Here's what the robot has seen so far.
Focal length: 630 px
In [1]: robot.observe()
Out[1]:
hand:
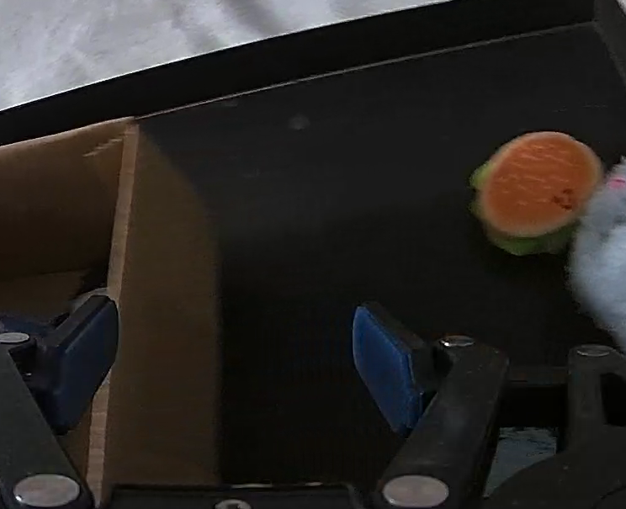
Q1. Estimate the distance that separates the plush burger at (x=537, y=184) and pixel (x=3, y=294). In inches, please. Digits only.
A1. 10.1

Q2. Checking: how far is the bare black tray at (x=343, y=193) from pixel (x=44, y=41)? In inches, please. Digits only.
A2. 11.4

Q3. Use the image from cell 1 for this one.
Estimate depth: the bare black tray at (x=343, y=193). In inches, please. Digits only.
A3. 11.5

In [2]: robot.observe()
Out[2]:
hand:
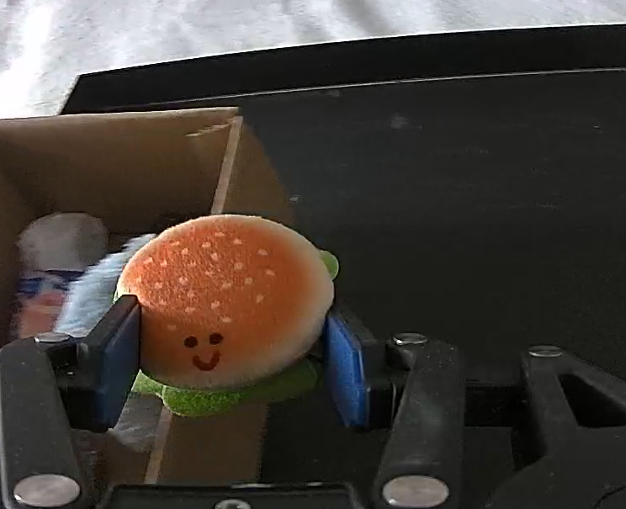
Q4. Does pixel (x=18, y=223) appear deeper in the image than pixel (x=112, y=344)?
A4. yes

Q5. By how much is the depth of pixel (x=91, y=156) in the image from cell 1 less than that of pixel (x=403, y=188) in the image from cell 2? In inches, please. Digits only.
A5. 3.5

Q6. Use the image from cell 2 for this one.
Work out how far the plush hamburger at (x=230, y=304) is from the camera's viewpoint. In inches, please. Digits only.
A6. 4.7

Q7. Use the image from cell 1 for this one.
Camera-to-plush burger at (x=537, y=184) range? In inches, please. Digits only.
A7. 9.5

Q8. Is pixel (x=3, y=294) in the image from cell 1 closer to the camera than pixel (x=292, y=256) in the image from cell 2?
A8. no

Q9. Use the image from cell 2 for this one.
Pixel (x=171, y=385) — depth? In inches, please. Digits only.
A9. 4.7

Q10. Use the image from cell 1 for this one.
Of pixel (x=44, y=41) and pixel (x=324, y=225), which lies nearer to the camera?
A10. pixel (x=324, y=225)

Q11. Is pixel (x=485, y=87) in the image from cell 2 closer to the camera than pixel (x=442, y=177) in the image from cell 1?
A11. no

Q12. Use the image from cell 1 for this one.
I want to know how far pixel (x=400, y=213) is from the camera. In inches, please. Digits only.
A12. 11.1

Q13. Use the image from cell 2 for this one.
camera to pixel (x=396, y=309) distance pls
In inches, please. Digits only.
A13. 11.1

